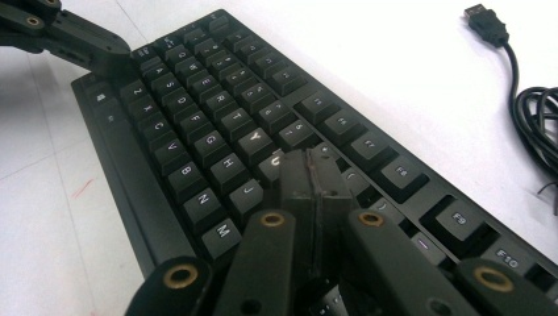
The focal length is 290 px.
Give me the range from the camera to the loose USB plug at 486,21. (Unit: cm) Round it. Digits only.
20
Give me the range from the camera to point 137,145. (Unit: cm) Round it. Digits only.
15
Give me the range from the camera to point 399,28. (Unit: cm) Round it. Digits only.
22
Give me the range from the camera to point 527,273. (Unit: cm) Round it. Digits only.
10
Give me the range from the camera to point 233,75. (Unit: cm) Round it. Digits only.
18
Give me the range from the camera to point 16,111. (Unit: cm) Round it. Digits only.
21
